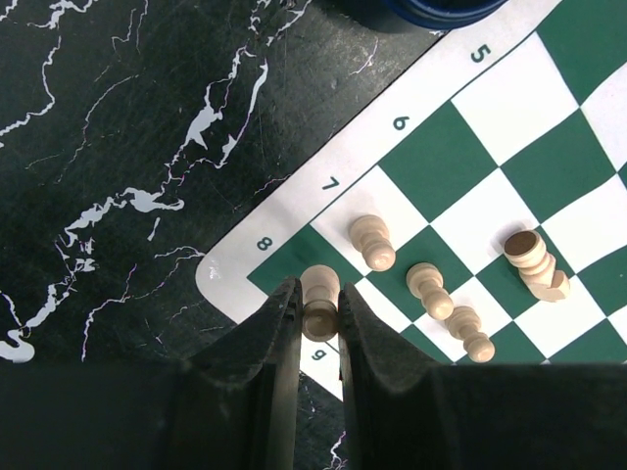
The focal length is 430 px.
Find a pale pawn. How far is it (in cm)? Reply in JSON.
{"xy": [423, 278], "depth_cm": 18.7}
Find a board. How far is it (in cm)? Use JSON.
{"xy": [559, 126], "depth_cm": 17.1}
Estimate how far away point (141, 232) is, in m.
0.173
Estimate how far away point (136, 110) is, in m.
0.154
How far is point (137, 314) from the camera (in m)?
0.189
